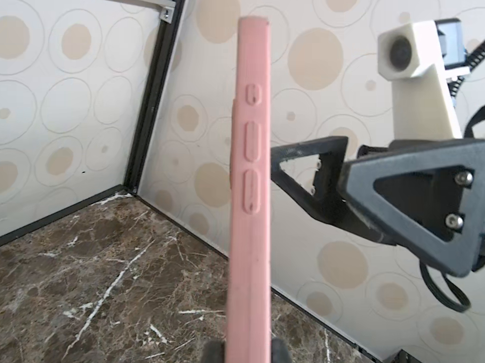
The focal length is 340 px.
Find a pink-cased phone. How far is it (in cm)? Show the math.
Pixel: (249, 253)
Edges: (229, 241), (269, 241)
Span in pixels = 269 - 229 = 40 px
Physical span ~ 1.0 cm
Depth = focal length * physical span / span in pixels = 340 * 1.0 / 40 = 8.5 cm
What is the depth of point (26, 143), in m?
0.58
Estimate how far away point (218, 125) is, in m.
0.76
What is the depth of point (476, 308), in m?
0.63
